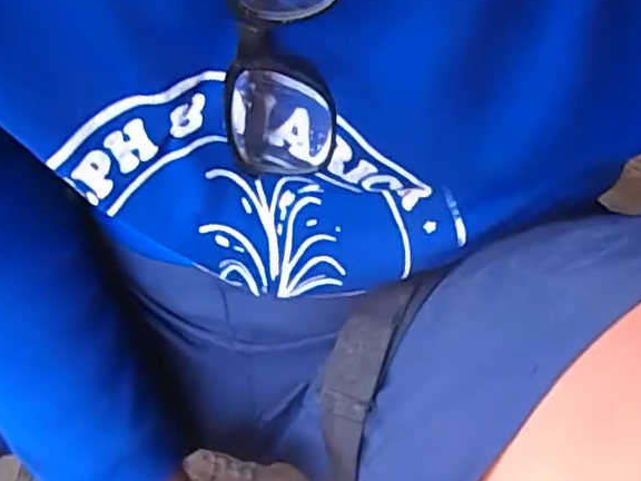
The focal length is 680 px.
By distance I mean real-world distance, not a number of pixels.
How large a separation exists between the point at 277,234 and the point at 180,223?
0.041 meters

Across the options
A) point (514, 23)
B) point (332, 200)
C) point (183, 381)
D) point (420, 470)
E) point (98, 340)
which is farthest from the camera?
point (183, 381)

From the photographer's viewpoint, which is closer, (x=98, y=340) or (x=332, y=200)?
(x=332, y=200)

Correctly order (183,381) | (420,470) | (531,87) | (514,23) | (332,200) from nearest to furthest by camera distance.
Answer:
(514,23) < (531,87) < (420,470) < (332,200) < (183,381)

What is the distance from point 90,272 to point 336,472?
0.555 ft

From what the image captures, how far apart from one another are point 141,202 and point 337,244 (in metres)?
0.084

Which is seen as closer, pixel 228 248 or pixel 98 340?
pixel 228 248

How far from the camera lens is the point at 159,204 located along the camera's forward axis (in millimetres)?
273

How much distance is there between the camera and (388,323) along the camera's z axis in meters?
0.312

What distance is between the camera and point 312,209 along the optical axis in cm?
29.7

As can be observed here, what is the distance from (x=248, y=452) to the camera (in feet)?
1.359

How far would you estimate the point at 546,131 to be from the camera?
245 mm

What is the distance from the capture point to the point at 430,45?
210 mm

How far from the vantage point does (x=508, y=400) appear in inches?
8.93

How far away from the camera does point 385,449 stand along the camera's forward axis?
0.301m

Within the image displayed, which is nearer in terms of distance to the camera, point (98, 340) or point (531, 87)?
point (531, 87)

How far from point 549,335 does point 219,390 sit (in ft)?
0.775

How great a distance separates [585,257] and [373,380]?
0.366 ft

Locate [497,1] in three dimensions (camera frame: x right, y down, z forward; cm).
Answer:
(5.2, -7.0, 19.6)

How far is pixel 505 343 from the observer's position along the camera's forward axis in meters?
0.241

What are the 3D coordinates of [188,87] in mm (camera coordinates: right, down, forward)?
(-49, -57, 251)

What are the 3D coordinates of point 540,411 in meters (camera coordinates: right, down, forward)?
(0.066, 0.051, 0.210)

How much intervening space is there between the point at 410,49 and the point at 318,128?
57 millimetres
